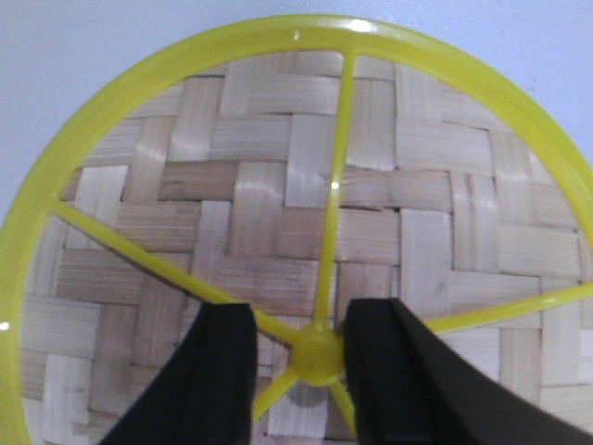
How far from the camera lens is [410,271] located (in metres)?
0.130

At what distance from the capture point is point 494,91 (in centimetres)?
15.0

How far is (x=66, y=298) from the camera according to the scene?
0.448 feet

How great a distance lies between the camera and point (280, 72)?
14.8 cm

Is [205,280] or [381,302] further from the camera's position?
[205,280]

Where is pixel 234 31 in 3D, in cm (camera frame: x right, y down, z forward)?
(-1.9, -5.9, 15.0)

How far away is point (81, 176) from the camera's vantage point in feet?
0.474

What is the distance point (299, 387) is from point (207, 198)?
0.196 feet

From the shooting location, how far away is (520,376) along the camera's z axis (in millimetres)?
130

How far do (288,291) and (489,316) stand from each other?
0.188ft

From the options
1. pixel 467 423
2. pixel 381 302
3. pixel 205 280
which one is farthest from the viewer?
pixel 205 280

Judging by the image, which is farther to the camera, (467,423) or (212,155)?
(212,155)

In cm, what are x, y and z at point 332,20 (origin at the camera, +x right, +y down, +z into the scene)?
(1.3, -6.3, 15.0)

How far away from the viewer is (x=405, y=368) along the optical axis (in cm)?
8.8

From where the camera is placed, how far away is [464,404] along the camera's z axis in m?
0.070

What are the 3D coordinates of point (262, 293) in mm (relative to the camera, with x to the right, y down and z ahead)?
(-9, 23, 129)

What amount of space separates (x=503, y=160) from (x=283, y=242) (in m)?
0.074

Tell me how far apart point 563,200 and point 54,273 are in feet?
0.520

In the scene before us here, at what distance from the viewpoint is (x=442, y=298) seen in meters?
0.129

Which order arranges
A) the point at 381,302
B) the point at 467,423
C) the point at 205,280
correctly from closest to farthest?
the point at 467,423 → the point at 381,302 → the point at 205,280

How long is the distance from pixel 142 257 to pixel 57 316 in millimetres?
31

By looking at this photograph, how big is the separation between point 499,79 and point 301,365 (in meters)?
0.111

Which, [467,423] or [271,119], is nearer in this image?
[467,423]
